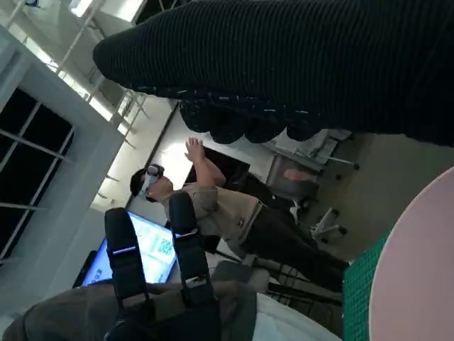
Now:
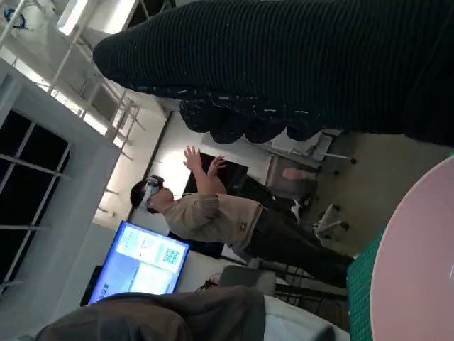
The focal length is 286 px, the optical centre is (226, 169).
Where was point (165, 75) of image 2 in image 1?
on the gripper
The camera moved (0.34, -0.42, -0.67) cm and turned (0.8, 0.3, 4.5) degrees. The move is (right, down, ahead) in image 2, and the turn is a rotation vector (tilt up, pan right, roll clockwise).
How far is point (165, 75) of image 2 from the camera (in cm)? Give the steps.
In image 1: it moves with the camera, so can't triangulate
Estimated depth ≈ 8.8 cm
